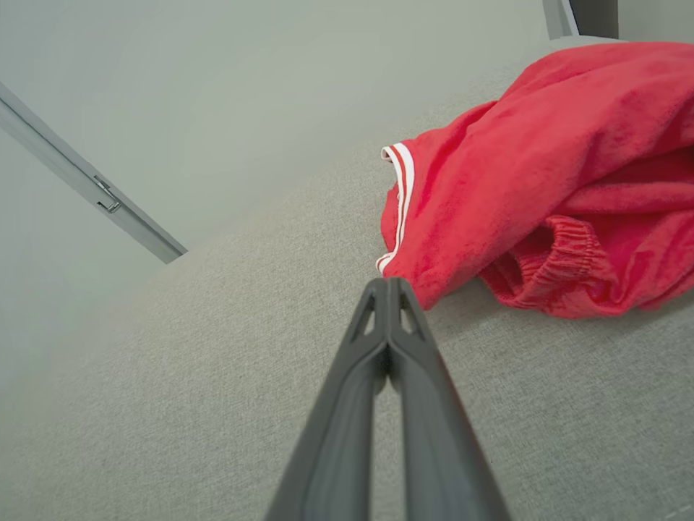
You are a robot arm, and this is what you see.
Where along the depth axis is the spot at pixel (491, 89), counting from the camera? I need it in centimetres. About 36.6 cm.
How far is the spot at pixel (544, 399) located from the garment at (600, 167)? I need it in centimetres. About 10.6 cm.
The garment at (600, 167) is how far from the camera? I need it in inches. About 5.6 in.
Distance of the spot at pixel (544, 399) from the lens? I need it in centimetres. About 15.5 cm.
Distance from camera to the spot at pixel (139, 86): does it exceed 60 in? No.
